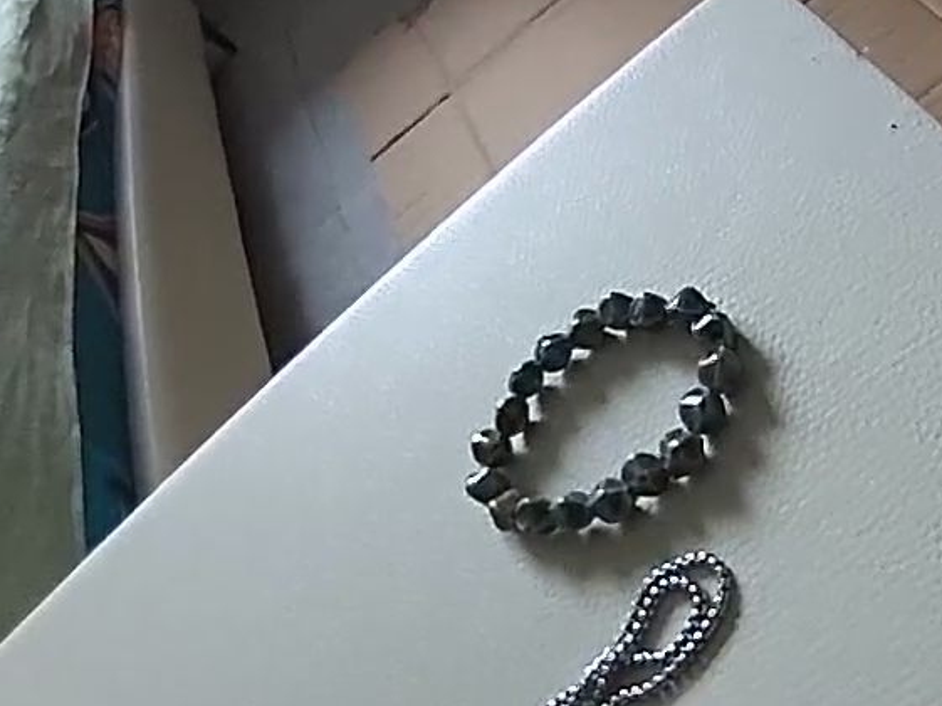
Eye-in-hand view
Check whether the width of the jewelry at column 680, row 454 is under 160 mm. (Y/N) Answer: Y.
